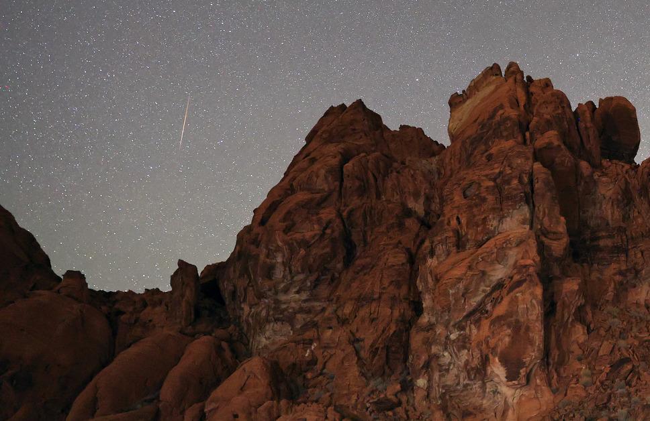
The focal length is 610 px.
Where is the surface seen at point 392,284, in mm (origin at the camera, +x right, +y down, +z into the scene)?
(4738, 5209, 42812)

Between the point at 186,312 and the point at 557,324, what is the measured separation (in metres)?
27.8

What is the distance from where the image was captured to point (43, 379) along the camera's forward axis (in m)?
41.4

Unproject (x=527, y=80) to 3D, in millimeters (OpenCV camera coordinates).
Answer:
(18072, -11598, 54438)

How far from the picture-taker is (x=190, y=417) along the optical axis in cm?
3869

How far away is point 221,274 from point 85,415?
646 inches

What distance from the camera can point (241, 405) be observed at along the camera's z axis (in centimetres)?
3750

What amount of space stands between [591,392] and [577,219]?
41.5ft

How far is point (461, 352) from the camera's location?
36.5 meters

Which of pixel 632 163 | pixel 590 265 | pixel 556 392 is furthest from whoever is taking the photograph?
pixel 632 163

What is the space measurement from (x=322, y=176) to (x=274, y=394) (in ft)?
59.4

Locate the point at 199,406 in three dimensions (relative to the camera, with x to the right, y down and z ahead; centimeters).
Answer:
(-811, 1272, 3950)

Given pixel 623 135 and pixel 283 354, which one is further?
pixel 623 135

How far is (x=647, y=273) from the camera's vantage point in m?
39.2

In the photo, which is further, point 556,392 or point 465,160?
point 465,160

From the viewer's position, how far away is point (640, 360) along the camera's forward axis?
3519 centimetres

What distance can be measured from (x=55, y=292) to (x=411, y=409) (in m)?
28.7

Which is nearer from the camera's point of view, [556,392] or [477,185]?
[556,392]

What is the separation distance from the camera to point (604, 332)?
121ft

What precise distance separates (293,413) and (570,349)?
16850 mm

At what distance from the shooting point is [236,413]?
122 feet

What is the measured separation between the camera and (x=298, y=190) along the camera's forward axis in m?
50.4

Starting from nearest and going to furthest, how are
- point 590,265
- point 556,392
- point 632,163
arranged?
point 556,392, point 590,265, point 632,163
